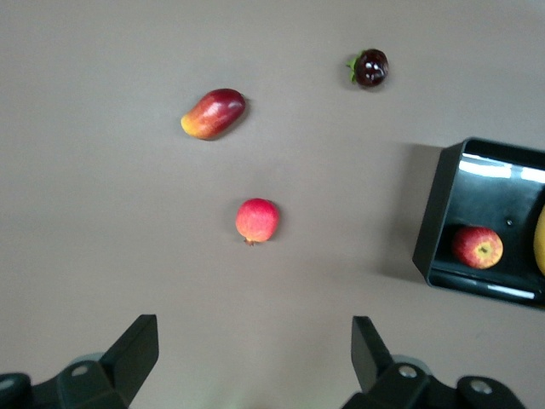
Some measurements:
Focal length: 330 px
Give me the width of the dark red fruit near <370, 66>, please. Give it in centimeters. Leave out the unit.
5.9
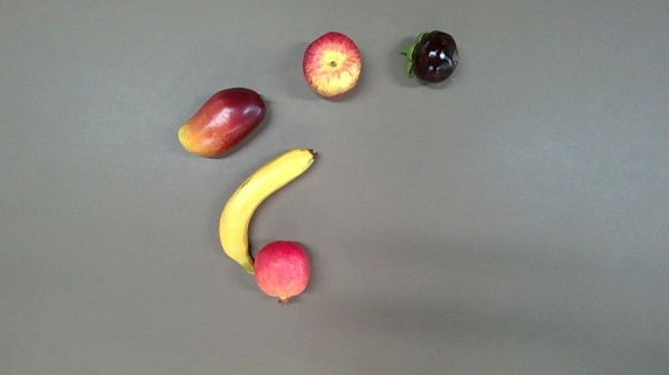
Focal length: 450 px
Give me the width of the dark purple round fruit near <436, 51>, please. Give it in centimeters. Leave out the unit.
5.6
